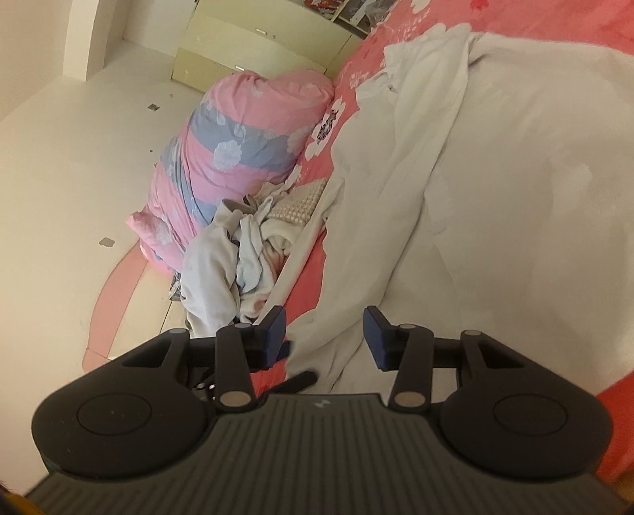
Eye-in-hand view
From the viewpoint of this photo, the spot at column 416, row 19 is 0.526 m away.
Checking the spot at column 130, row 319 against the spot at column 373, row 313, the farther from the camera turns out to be the spot at column 130, row 319.
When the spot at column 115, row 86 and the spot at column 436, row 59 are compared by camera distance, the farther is the spot at column 115, row 86.
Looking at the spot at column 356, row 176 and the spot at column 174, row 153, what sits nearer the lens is the spot at column 356, row 176.
